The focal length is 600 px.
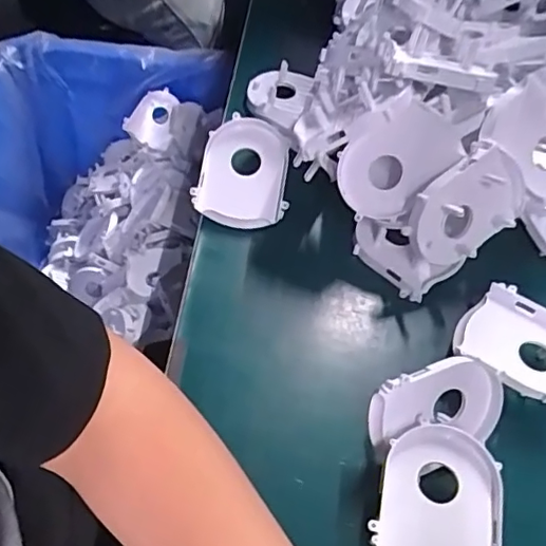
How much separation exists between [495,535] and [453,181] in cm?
22.4

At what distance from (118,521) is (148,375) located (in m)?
0.077

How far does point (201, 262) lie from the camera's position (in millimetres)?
457

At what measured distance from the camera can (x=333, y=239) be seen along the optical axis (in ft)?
1.623

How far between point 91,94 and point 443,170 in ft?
1.872

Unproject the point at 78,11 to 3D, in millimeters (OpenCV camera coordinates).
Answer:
(-354, -469, 1103)

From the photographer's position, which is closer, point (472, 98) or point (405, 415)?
point (405, 415)

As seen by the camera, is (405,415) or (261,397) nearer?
(405,415)

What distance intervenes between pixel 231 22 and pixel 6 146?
0.334 meters

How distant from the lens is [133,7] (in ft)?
3.379

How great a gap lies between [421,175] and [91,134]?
59.5 cm

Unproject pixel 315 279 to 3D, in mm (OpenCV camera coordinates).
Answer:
(31, 6, 464)

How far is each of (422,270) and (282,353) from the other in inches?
4.79

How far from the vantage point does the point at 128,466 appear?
28.5 cm

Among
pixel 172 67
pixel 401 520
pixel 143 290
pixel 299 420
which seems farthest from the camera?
pixel 172 67

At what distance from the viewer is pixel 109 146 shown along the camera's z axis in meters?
0.887

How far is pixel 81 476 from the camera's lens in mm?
296

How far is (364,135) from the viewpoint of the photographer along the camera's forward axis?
17.04 inches

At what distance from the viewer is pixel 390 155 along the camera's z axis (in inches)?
17.31

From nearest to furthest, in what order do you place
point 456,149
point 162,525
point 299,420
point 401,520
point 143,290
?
point 162,525
point 401,520
point 299,420
point 456,149
point 143,290

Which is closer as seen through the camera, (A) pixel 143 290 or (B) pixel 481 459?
(B) pixel 481 459

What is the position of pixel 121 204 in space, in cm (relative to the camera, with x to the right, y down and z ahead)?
(-20.3, -9.0, 79.6)

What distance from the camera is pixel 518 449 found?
39.1cm
